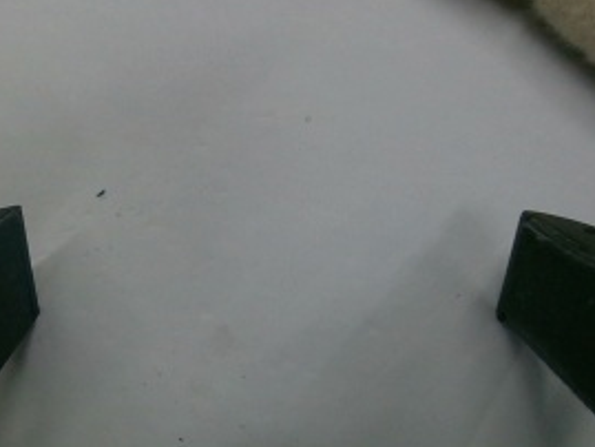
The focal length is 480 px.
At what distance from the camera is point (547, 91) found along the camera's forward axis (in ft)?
0.43

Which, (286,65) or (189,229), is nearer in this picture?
(189,229)

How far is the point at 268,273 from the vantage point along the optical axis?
0.323 feet

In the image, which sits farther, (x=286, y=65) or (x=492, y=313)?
(x=286, y=65)

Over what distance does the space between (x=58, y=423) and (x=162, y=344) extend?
0.02 metres

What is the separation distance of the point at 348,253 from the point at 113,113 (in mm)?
64

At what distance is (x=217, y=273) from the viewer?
9.7 centimetres

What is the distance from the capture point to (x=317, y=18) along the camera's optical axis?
133 millimetres

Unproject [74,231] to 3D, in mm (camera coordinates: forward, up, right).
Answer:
(96, -2, -47)

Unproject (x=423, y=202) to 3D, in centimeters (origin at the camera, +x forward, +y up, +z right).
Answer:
(11.2, 0.5, 2.8)

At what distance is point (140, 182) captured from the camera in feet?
0.34

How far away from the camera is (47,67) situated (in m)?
0.11

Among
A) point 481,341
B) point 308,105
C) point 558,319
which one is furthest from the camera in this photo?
point 308,105

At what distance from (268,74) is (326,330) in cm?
6.6

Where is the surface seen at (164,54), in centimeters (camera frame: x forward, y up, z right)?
(12.1, 4.3, -3.4)

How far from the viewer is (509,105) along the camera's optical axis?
0.13 metres

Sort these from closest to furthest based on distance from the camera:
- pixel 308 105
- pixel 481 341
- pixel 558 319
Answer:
pixel 558 319, pixel 481 341, pixel 308 105

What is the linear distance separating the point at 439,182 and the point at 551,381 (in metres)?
0.05

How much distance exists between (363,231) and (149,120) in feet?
0.18

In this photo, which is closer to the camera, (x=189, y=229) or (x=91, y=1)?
(x=189, y=229)

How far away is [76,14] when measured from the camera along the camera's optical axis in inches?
4.84

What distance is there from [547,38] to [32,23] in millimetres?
139

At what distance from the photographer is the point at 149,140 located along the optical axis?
109mm
